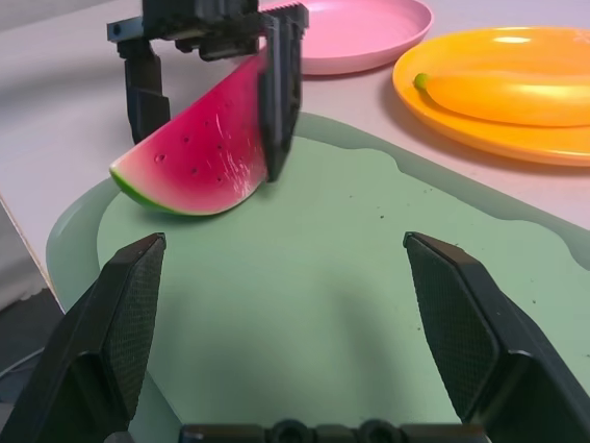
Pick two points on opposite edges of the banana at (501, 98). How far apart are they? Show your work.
Actual size: about 3.2 cm
Endpoints: (501, 121), (503, 72)
Size in the image = sqrt((503 - 501)^2 + (121 - 72)^2) = 49 px
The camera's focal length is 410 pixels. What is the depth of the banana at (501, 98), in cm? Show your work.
Distance = focal length * actual size / size in the image = 410 * 3.2 / 49 = 26.8 cm
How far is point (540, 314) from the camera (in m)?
0.178
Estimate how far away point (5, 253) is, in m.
1.058
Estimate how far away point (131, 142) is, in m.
0.329
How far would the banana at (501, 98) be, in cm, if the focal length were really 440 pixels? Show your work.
Distance = focal length * actual size / size in the image = 440 * 3.2 / 49 = 28.7 cm
